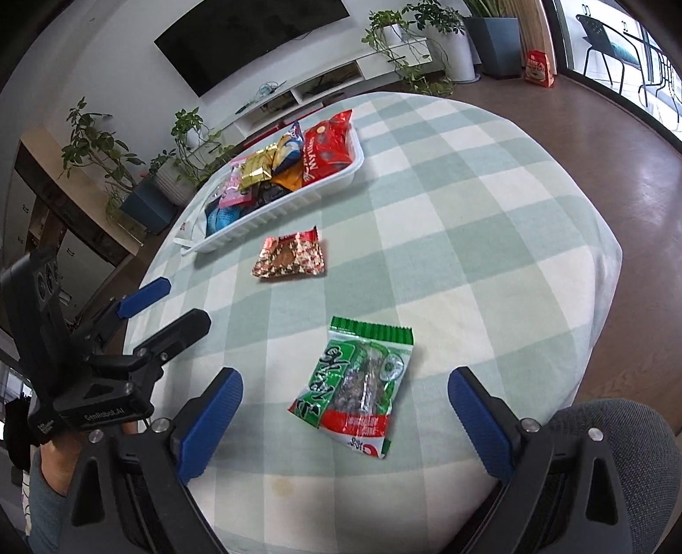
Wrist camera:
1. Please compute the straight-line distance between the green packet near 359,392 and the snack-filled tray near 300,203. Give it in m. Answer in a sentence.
I get 0.213 metres.
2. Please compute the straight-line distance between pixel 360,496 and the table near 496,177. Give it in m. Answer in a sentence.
I get 0.266 metres.
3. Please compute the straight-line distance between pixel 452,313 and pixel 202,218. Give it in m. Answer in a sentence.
I get 0.334 metres.
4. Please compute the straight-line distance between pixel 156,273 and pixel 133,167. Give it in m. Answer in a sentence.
I get 2.283 metres.
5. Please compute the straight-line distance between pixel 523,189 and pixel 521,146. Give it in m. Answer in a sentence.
I get 0.079 metres.
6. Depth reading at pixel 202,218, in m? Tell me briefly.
About 0.330 metres.
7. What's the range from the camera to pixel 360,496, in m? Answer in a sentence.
It's about 0.110 metres away.
